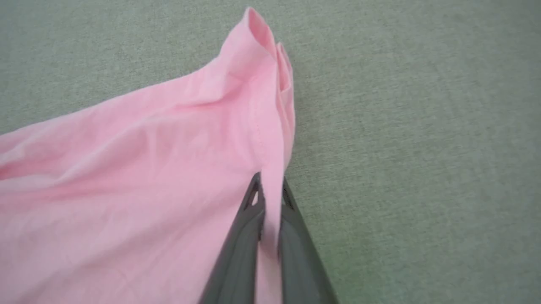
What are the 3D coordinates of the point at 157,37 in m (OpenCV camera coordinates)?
(-0.084, -0.086, 0.155)

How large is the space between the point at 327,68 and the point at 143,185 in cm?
13.4

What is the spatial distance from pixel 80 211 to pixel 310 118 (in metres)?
0.14

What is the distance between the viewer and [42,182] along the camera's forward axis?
0.381ft

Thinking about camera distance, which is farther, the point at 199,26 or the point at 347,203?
the point at 199,26

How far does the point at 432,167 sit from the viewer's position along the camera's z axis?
0.12 m

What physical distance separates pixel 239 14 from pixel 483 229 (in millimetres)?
209

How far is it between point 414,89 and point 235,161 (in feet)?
0.39

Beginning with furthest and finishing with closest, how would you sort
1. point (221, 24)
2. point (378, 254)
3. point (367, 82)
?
point (221, 24) → point (367, 82) → point (378, 254)

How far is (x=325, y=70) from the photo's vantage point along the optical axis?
137mm

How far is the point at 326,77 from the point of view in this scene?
0.14 m

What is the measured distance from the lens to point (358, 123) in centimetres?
12.5

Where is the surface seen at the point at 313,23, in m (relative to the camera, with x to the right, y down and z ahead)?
(0.033, -0.093, 0.150)

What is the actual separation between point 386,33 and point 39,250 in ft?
0.84

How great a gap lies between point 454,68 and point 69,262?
0.854ft

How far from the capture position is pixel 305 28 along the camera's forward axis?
5.86 inches

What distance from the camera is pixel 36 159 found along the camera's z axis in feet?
0.40

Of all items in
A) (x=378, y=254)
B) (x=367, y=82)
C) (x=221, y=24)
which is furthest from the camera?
(x=221, y=24)

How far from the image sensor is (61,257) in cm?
10.9

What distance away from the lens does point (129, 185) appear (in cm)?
11.7

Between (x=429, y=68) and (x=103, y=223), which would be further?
(x=429, y=68)

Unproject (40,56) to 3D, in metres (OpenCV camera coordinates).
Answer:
(-0.188, -0.079, 0.162)

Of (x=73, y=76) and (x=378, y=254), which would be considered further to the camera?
(x=73, y=76)
